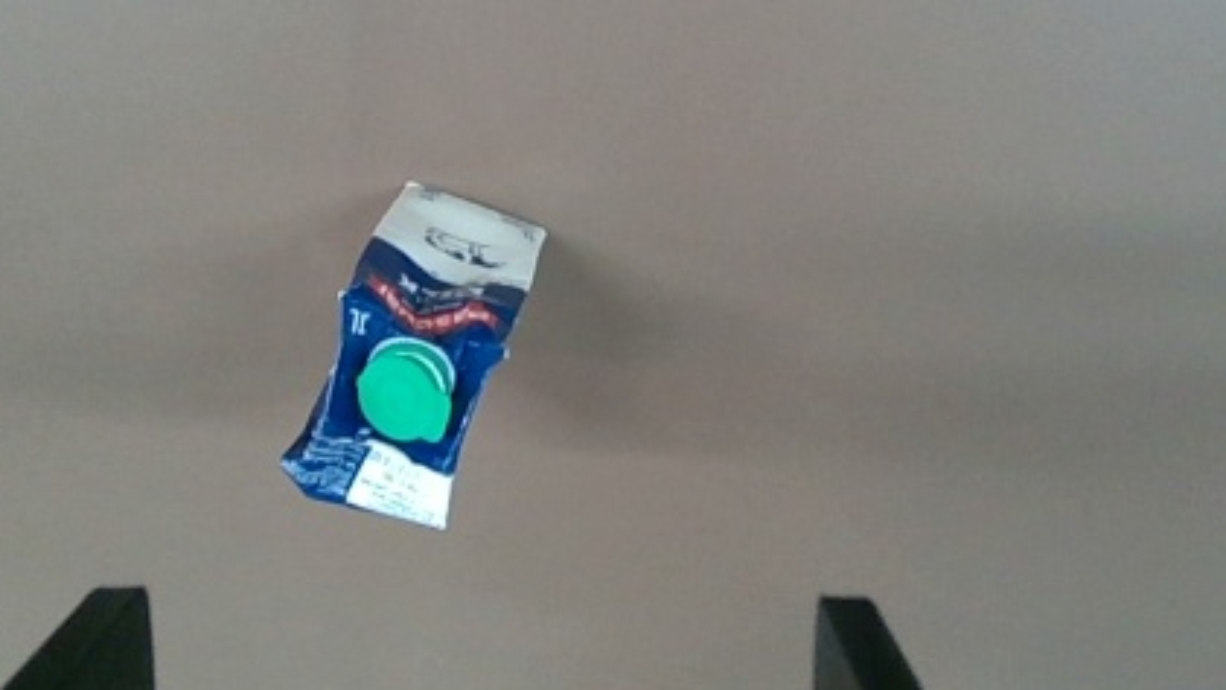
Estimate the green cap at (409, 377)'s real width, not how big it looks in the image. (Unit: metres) For the green cap at (409, 377), the width is 0.033 m.
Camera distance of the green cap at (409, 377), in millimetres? The green cap at (409, 377) is at a depth of 383 mm.
